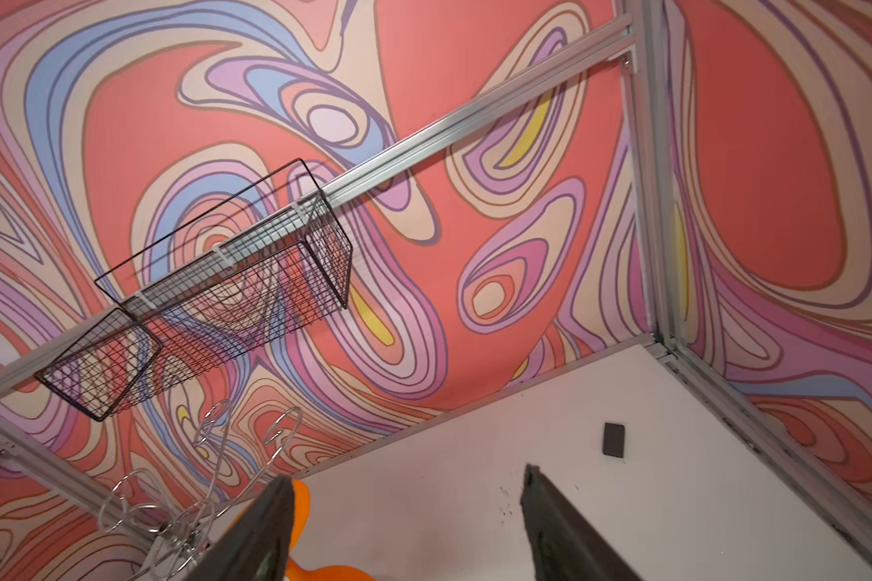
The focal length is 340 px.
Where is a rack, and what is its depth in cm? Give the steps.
Pixel: (269, 281)
Opposite edges: (155, 240), (222, 363)
Apparent span = √((222 - 155)² + (363 - 240)²) = 140 px
Actual span ≈ 22.5 cm
Distance = focal length × actual span / apparent span = 340 × 22.5 / 140 = 54.6 cm
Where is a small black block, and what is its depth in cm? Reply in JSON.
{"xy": [613, 435], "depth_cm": 48.7}
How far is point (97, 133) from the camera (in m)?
0.46
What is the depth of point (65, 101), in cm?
43.9
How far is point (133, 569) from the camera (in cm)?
77.9
